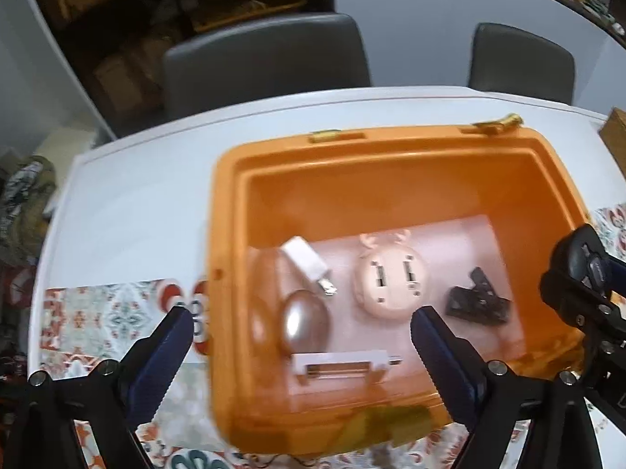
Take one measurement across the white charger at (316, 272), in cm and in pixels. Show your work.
Physical size: about 6.8 cm
Edge pixels: (289, 240), (335, 293)
Apparent size = sqrt((335 - 289)^2 + (293 - 240)^2) = 70 px
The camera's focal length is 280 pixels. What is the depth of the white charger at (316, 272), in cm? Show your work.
Distance = focal length * physical size / apparent size = 280 * 6.8 / 70 = 27.2 cm
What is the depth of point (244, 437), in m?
0.109
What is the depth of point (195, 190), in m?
0.367
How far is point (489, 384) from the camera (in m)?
0.062
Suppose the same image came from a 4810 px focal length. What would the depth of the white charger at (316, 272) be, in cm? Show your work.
Distance = focal length * physical size / apparent size = 4810 * 6.8 / 70 = 467.3 cm
